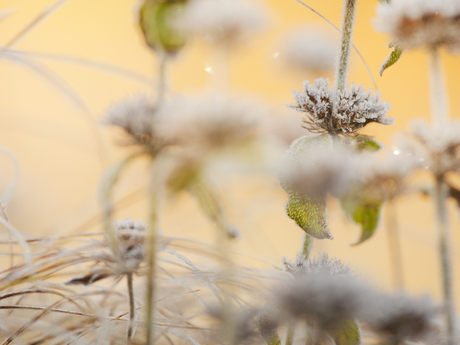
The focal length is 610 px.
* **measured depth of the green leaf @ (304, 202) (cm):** 17.6
